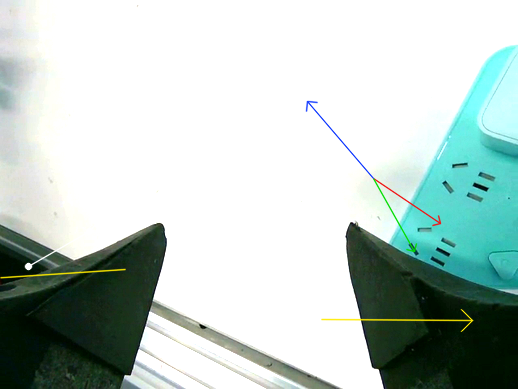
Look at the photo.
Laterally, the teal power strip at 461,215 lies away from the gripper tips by 4.6 in right.
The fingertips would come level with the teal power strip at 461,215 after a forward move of 0.9 in.
